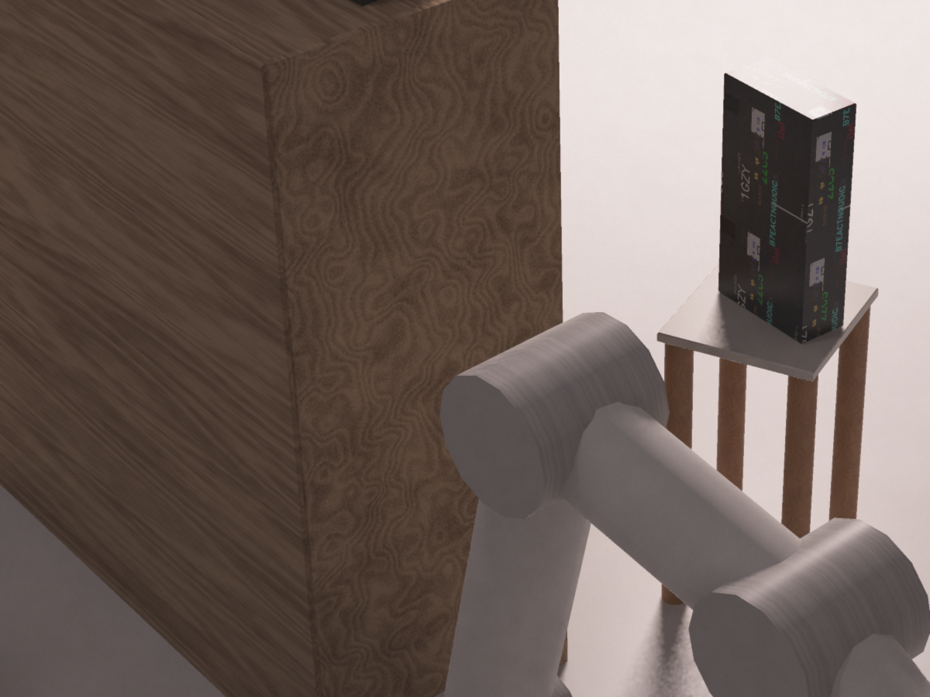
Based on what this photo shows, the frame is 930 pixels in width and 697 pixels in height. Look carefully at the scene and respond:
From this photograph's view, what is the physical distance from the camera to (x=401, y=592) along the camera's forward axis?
5.381 feet

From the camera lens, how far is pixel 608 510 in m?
1.306

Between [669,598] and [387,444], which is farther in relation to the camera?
[669,598]

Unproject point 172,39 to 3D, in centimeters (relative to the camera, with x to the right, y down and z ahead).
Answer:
(-17.5, -18.6, 145.5)

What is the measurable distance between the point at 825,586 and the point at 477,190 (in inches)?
15.53

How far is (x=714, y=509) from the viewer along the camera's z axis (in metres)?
1.285

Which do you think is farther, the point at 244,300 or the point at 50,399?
the point at 50,399

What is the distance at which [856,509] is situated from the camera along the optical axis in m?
1.847

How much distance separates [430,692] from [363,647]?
0.287 ft

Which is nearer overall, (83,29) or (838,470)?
(83,29)

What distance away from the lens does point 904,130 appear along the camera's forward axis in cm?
245.9

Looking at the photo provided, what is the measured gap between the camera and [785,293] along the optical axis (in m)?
1.685

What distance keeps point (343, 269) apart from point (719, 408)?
46.7cm

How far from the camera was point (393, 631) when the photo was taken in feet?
5.418

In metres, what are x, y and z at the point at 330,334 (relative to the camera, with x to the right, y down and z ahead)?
(-0.083, -0.008, 1.497)

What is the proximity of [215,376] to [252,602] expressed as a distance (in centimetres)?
17.8

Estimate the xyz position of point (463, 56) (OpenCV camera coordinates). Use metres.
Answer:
(-0.001, -0.177, 1.468)

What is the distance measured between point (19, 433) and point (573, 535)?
26.53 inches

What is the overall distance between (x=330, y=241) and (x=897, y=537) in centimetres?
63.8

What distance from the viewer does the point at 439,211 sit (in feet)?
4.958

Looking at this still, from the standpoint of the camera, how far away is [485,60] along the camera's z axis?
4.858 ft
